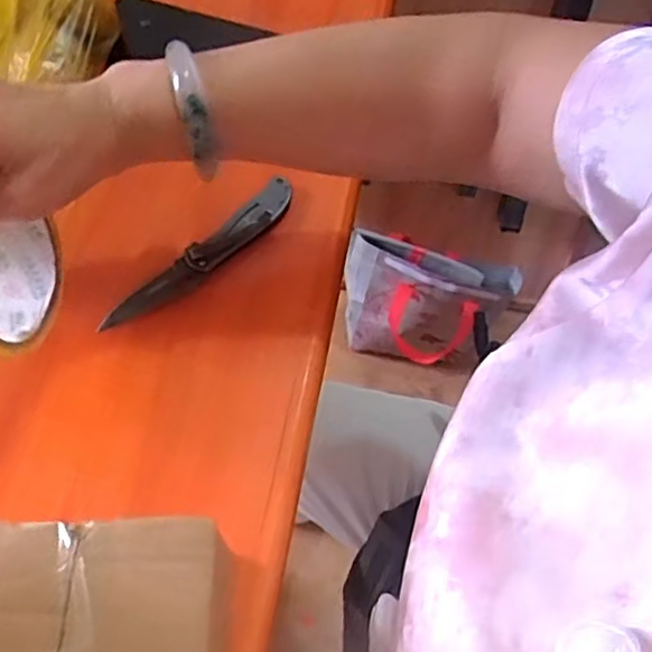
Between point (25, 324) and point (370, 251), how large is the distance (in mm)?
721

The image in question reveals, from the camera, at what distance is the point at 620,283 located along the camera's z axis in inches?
10.86

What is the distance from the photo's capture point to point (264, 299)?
1.408 ft

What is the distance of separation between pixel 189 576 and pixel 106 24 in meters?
0.41

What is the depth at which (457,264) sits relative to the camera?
3.383ft

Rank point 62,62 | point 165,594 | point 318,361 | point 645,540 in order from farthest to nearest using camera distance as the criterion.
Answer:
point 62,62 > point 318,361 > point 165,594 > point 645,540

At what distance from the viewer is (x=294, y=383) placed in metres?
0.40

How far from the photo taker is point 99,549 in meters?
0.28

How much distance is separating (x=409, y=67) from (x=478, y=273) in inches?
28.72

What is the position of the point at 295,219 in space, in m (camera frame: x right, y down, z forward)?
(-0.021, -0.072, 0.454)

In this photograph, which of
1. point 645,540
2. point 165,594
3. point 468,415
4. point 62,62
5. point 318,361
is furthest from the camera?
point 62,62

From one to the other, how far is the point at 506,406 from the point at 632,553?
0.08 meters

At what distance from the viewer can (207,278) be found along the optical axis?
42.3 cm

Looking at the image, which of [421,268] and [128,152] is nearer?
[128,152]

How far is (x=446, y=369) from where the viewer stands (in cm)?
116.0

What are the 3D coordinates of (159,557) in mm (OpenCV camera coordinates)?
(-68, 94, 275)

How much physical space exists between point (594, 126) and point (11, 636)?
12.07 inches

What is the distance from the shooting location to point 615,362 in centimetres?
27.7

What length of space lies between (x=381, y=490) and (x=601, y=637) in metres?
0.34

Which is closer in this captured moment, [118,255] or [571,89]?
[571,89]

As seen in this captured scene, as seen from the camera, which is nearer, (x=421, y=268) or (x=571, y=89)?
(x=571, y=89)

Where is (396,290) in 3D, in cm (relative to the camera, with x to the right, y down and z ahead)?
(10.9, -5.5, 105.2)

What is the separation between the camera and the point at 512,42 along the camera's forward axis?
31.9 cm
